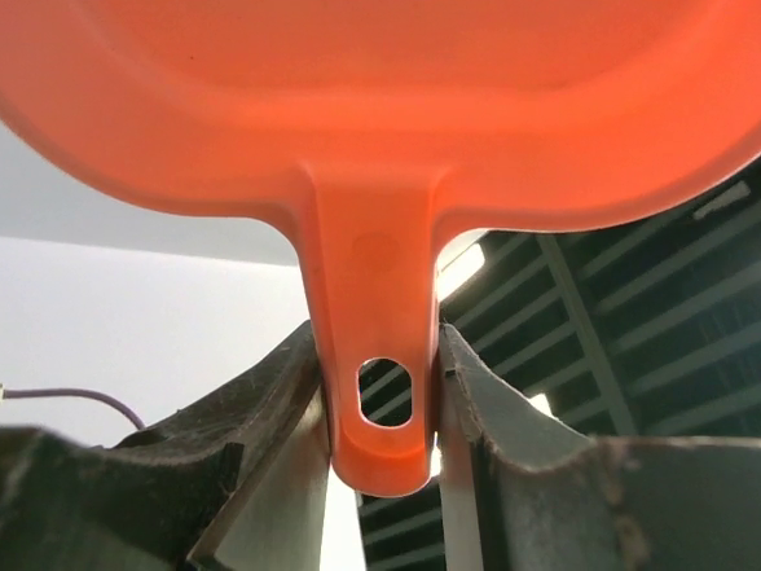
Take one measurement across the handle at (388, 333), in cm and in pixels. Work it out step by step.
Real size ≈ 2.3 cm
Edges: (316, 335), (435, 332)
Size in the image = √((435 - 316)² + (335 - 332)²) = 119 px
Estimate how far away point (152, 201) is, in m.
0.096
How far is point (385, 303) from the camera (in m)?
0.102
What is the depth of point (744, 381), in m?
1.746
